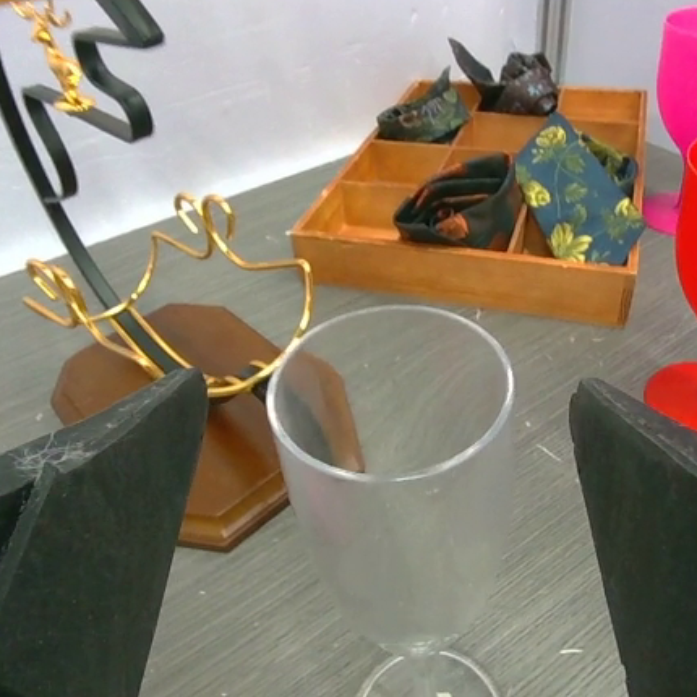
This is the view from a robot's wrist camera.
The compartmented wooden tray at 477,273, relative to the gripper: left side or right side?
right
